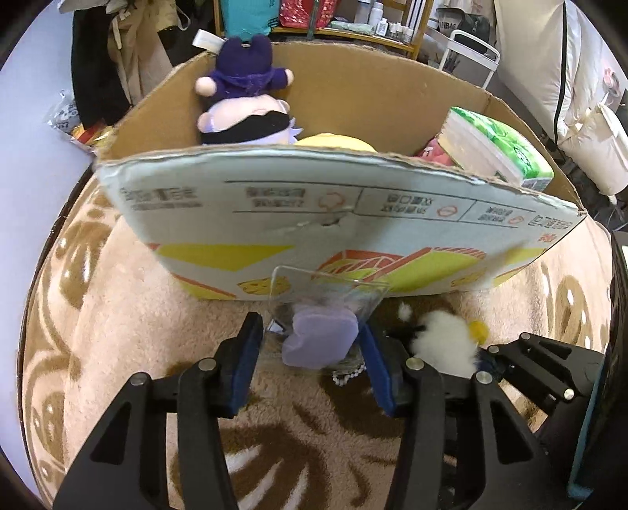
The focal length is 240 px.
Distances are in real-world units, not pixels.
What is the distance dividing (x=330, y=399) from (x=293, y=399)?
0.073 ft

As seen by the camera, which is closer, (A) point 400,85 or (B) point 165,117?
(B) point 165,117

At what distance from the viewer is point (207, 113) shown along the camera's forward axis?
119mm

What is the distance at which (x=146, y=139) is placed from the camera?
73 millimetres

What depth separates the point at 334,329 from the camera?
93 mm

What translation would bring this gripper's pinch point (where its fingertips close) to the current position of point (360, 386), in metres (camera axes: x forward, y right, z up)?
(0.003, 0.031, -0.046)

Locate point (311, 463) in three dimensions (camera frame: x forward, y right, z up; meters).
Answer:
(0.108, 0.000, -0.127)

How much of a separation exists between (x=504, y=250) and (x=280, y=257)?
0.115m

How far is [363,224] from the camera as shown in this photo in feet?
0.246

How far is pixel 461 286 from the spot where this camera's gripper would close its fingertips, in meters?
0.105

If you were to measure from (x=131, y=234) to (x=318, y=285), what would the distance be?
0.170 m

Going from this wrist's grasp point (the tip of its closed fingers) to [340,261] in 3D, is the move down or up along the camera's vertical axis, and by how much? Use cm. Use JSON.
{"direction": "up", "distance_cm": 3.2}

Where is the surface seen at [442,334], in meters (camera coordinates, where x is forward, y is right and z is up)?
(0.115, 0.073, -0.044)

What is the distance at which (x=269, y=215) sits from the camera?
68 millimetres

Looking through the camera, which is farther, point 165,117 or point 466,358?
point 466,358

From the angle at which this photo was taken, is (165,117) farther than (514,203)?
Yes

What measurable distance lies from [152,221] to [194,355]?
0.097 meters

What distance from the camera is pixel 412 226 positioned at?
76 mm

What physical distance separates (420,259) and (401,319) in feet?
0.225

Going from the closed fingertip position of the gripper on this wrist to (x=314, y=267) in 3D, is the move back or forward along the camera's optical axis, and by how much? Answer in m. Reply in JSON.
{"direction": "back", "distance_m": 0.028}

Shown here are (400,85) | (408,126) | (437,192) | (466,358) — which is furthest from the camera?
(408,126)

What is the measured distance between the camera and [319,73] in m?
0.140

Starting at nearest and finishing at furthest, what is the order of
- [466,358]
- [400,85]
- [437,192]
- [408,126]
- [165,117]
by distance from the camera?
[437,192], [165,117], [466,358], [400,85], [408,126]

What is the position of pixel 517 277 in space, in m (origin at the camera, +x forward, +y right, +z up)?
(0.178, 0.209, -0.022)

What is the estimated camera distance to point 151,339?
0.128 metres

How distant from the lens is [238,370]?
76 mm

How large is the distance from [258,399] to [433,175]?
13.9 cm
